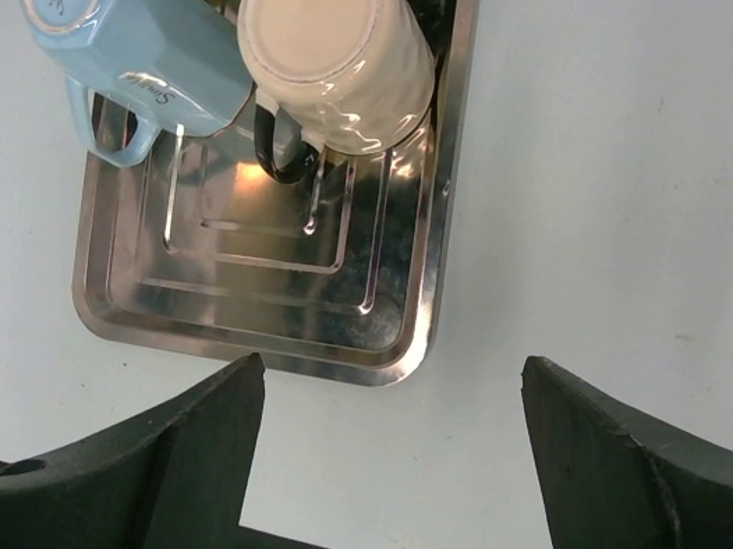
Moving left or right — which one takes the gripper away from the handle at (144,138)?
right

Is the metal tray at (205,259) located left or right of the gripper in the camera view?
left

To reach the metal tray at (205,259), which vertical direction in the picture must the handle at (144,138) travel?
down

